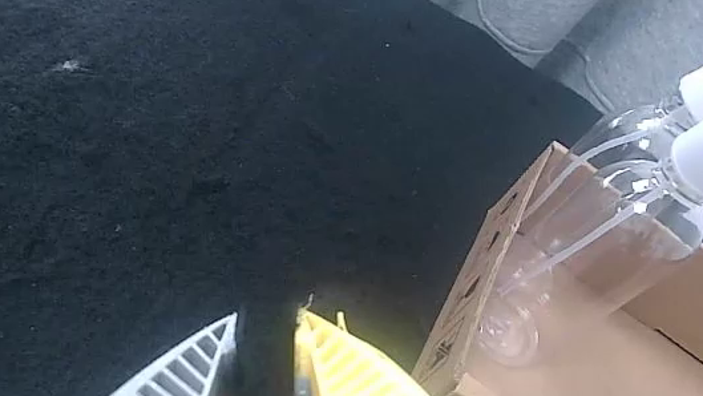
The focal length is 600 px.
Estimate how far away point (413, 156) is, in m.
0.333
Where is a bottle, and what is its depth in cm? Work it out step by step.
Pixel: (629, 225)
Edge pixels: (584, 182), (657, 279)
Span in the image = √((657 - 584)² + (279 - 182)²) = 121 px
True span ≈ 4.7 cm
Depth = focal length × true span / span in the image = 600 × 4.7 / 121 = 23.3 cm
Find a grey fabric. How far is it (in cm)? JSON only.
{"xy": [617, 8], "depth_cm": 60.5}
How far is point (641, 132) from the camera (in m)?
0.230
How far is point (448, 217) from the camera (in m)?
0.312
